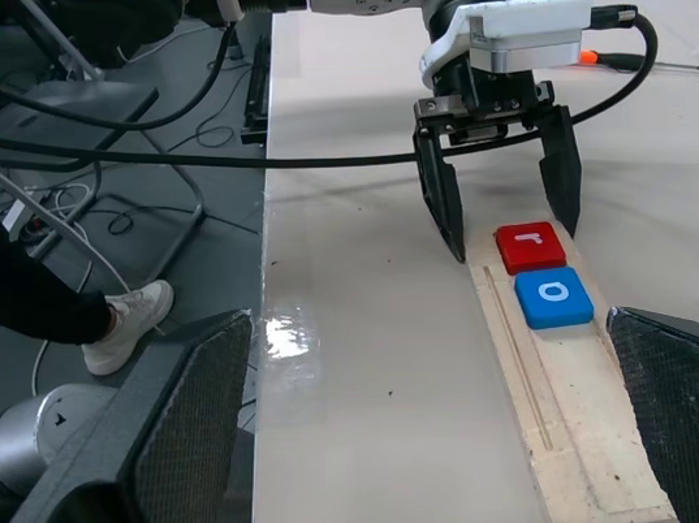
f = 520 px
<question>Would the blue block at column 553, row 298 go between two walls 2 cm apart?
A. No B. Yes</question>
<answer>A</answer>
